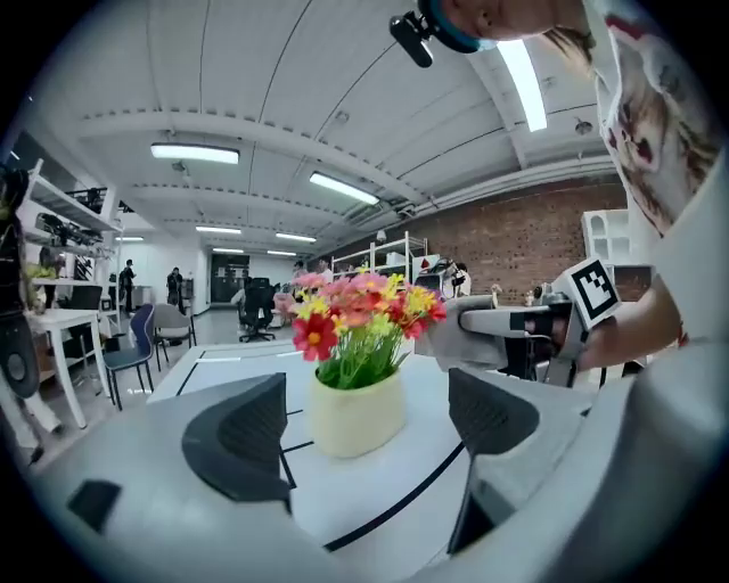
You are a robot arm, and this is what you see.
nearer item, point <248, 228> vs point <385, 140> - Point <385, 140>
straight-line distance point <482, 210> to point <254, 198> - 4.56 m
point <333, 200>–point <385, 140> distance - 2.06 m
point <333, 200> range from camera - 3.70 m
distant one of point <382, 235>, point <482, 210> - Point <382, 235>
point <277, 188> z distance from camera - 3.00 m
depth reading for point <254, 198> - 3.14 m
